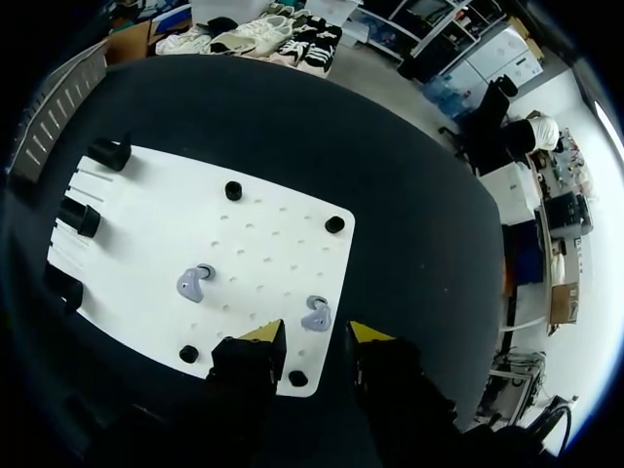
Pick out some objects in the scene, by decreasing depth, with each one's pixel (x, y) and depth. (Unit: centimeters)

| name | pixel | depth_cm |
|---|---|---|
| black cylindrical knob | [335, 224] | 15.3 |
| white perforated board | [276, 252] | 14.5 |
| black cylindrical knob | [233, 190] | 13.3 |
| black cylindrical knob | [298, 378] | 12.4 |
| black cylindrical knob | [189, 354] | 10.3 |

